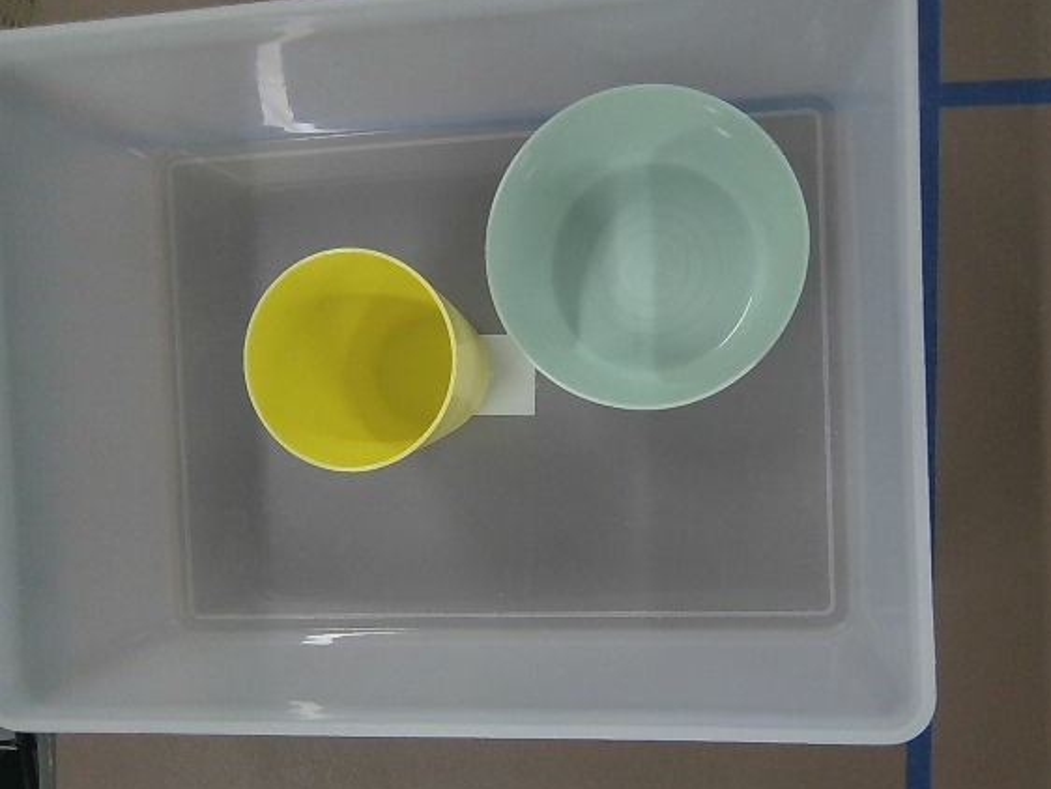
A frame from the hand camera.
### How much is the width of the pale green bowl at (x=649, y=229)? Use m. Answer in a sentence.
Width-wise, the pale green bowl at (x=649, y=229) comes in at 0.119 m.

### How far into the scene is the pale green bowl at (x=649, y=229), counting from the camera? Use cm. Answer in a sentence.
The estimated depth of the pale green bowl at (x=649, y=229) from the camera is 36.3 cm.

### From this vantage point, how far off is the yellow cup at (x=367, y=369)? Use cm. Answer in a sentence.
The yellow cup at (x=367, y=369) sits 36.8 cm from the camera.

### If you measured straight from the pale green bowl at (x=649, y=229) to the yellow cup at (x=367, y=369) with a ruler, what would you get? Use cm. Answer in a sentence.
Measured in 3D, the distance from the pale green bowl at (x=649, y=229) to the yellow cup at (x=367, y=369) is 13.3 cm.

